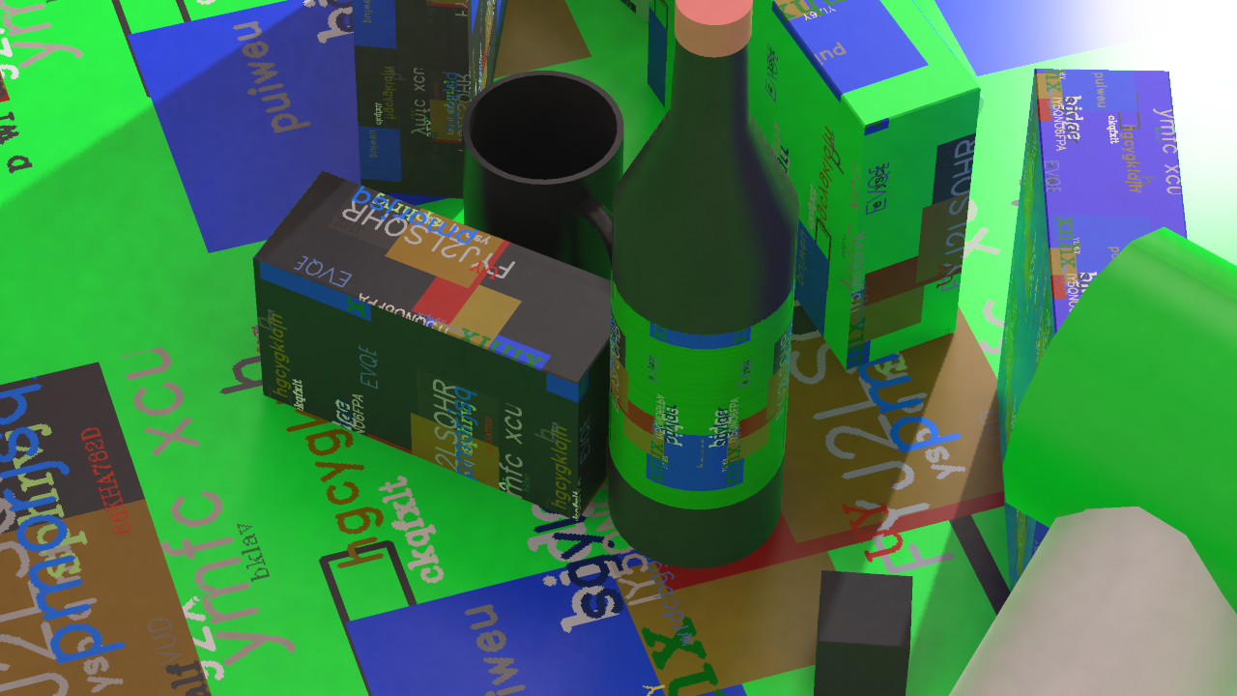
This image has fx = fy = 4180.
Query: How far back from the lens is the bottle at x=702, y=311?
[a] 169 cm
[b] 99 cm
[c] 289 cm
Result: a
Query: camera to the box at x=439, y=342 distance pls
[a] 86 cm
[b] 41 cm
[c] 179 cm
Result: c
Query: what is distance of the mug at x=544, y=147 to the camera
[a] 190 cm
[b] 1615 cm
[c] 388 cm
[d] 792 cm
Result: a
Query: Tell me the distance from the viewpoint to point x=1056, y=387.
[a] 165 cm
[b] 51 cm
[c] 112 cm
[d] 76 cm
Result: c
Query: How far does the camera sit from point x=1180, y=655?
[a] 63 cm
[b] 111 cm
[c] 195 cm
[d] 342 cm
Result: b
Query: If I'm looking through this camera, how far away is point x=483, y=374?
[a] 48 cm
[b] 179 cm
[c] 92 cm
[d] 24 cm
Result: b
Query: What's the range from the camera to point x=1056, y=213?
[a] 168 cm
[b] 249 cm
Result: a
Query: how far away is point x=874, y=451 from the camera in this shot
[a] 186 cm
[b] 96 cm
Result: a
